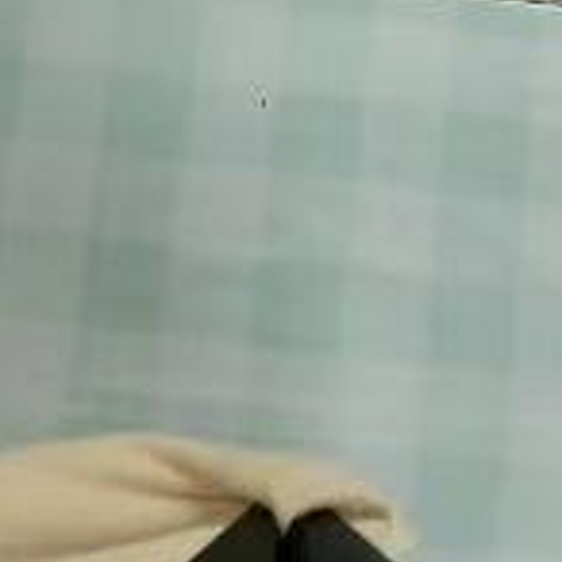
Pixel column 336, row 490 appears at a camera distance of 38.8 cm.
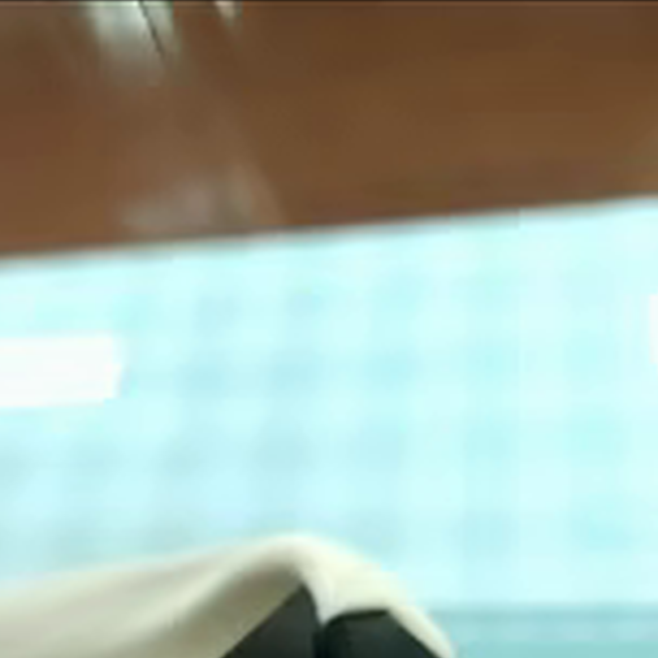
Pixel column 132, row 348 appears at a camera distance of 84.0 cm.
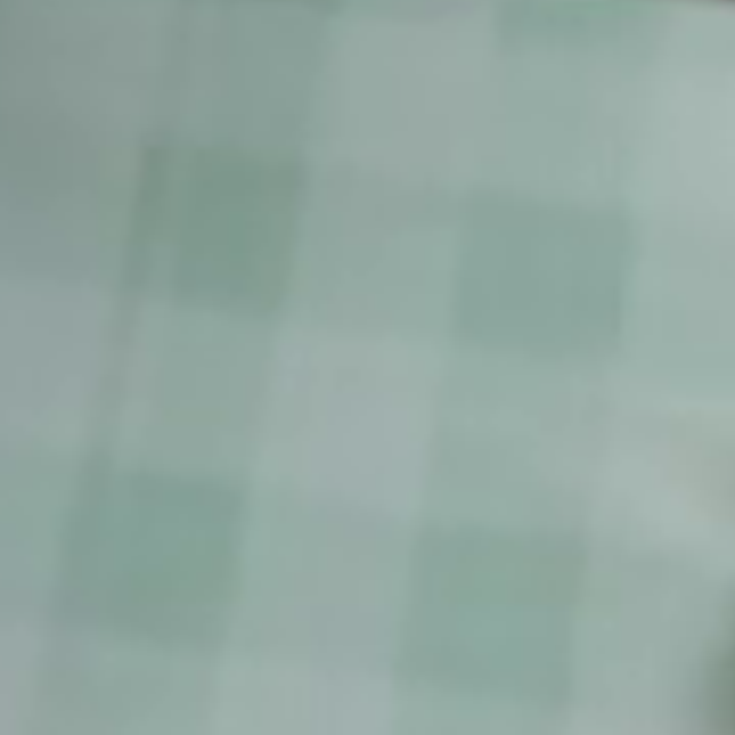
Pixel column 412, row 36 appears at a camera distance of 47.5 cm.
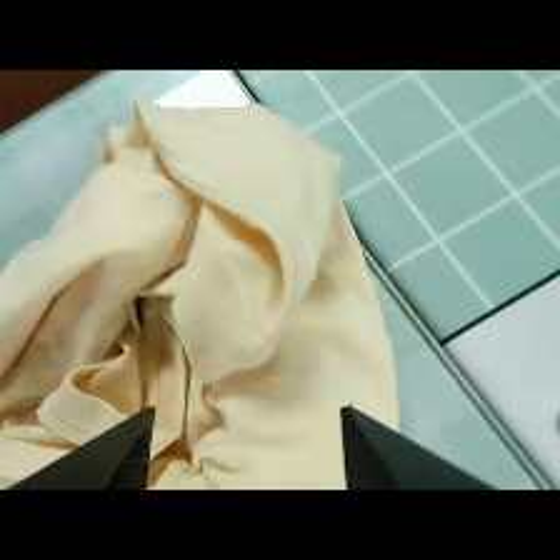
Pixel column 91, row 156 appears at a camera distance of 36.9 cm.
